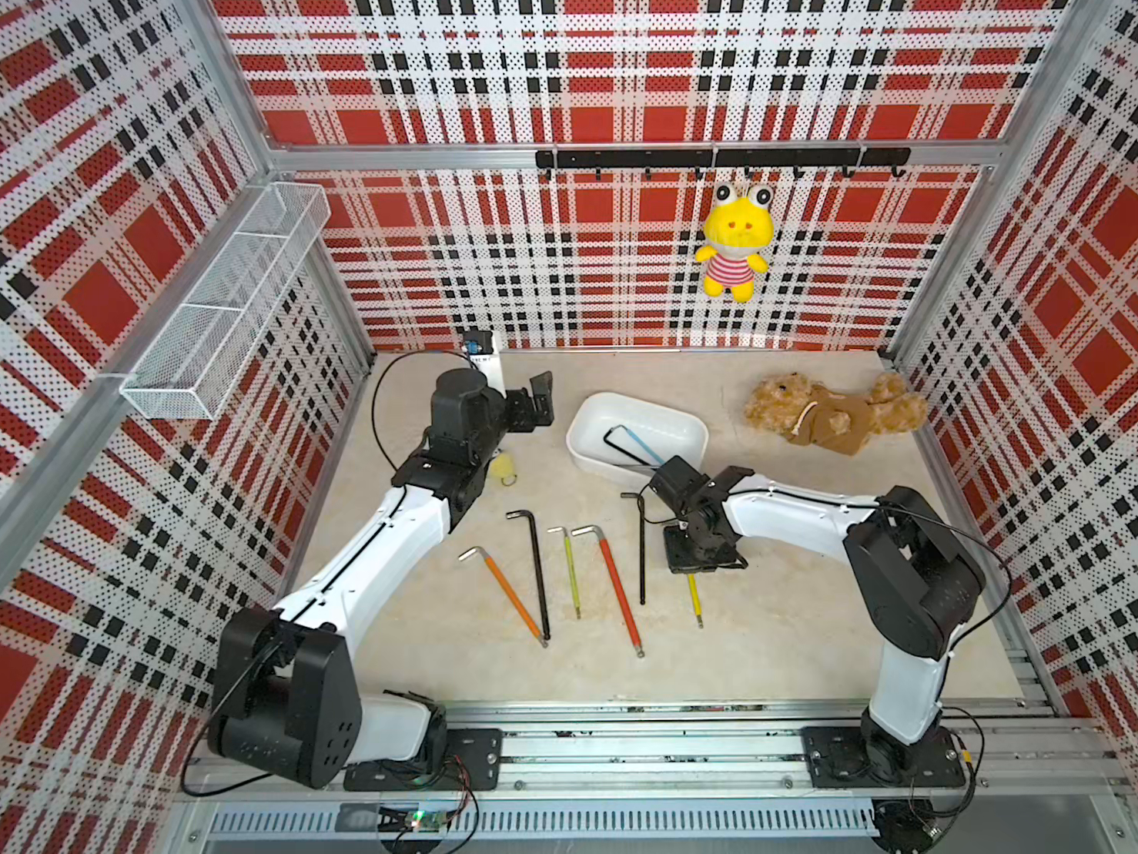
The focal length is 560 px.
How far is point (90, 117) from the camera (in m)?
0.620
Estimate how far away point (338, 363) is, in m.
1.194
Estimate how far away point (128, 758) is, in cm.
66.3
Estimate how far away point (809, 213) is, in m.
1.029
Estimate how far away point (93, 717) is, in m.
0.618
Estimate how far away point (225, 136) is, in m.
0.845
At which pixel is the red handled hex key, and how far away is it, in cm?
(616, 578), 91.2 cm
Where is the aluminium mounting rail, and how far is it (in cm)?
(570, 774), 74.2 cm
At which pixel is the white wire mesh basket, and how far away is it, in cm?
(194, 360), 70.6 cm
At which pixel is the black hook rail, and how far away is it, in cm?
(844, 158), 91.7 cm
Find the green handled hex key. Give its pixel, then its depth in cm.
(551, 529), 97.0 cm
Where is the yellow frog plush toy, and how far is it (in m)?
(739, 223), 0.931 m
